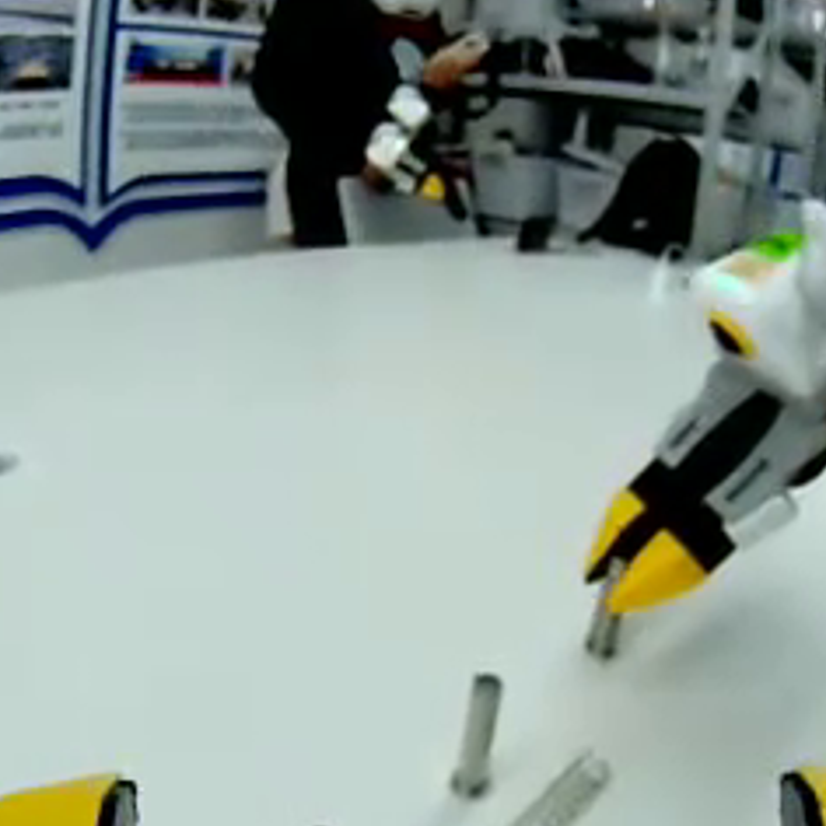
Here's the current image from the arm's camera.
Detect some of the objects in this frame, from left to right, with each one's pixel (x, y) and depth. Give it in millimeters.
gray mesh chair: [372, 218], 1582 mm
white storage box: [582, 194], 2640 mm
black backpack: [652, 204], 2246 mm

